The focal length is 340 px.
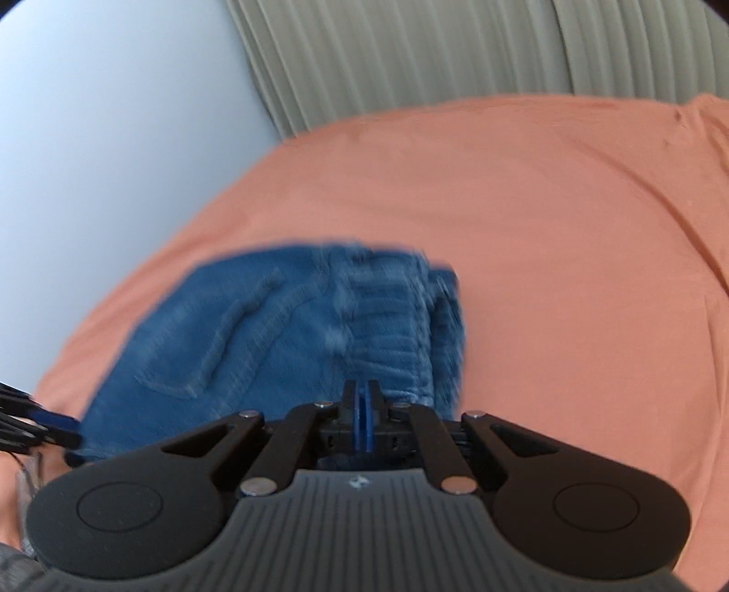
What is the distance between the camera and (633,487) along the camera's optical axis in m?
0.045

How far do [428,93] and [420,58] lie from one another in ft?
0.523

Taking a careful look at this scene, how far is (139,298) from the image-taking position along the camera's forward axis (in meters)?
0.456

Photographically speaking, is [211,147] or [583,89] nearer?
[583,89]

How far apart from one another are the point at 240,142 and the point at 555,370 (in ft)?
5.179

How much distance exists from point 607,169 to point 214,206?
72.5 centimetres

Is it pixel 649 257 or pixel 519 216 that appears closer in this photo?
pixel 649 257

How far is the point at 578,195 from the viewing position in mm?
314

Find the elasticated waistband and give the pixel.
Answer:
(392, 328)

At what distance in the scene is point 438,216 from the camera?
0.356m

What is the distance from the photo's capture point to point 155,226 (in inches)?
40.96

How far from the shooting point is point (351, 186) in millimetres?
491

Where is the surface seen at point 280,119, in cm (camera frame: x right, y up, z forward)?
(-44.3, 95.6, 146.3)

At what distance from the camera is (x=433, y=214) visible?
0.362 m

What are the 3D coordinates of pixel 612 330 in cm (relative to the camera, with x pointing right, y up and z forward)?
(17.5, -1.4, 19.7)

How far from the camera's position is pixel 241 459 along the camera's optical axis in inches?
2.79

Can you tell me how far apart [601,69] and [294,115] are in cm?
140.9
